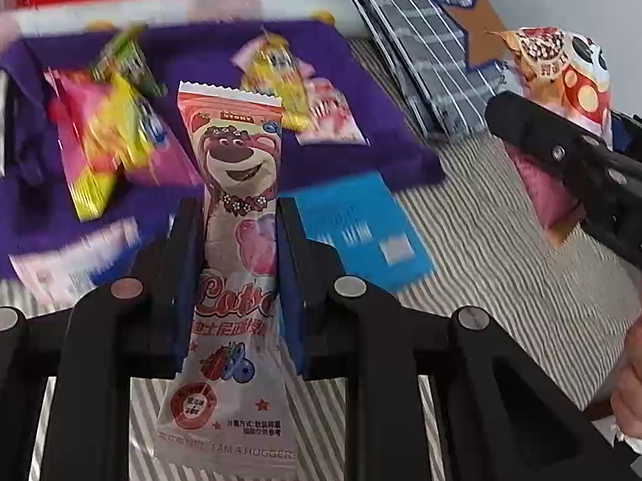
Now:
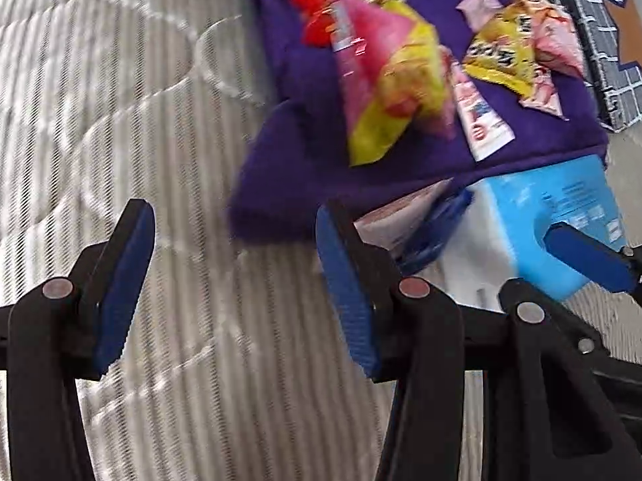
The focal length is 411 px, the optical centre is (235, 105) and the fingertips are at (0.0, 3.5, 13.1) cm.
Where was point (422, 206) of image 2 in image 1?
[105, 245]
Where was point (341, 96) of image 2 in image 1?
[62, 162]
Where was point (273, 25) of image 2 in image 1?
[30, 113]
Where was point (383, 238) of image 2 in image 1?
[57, 273]
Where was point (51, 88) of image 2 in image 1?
out of view
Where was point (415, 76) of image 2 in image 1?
[112, 139]
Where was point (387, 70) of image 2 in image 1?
[88, 137]
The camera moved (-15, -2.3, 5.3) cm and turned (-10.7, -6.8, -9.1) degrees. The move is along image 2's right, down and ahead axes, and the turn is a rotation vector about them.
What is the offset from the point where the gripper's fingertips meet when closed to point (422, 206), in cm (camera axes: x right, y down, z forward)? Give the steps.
Match in image 1: (105, 245)
Lens distortion: too large to triangulate
Depth ~ 18.4 cm
Right of the camera ~ 9.2 cm
Down from the camera ~ 5.0 cm
Offset = (right, down, depth) - fingertips = (9.2, 5.0, 18.4) - (0.0, 3.5, 13.1) = (9.2, 1.5, 5.3) cm
Between the fingers? no
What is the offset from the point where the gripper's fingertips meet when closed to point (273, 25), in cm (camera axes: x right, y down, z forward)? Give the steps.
Match in image 1: (30, 113)
Lens distortion: too large to triangulate
Depth ~ 26.6 cm
Right of the camera = (x - centre x) * depth / focal length = (273 - 235) * 26.6 / 411 = 2.5 cm
Down from the camera = (y - centre y) * depth / focal length = (25 - 105) * 26.6 / 411 = -5.2 cm
Offset = (right, down, depth) - fingertips = (2.5, -5.2, 26.6) - (0.0, 3.5, 13.1) = (2.5, -8.7, 13.5) cm
Between the fingers? no
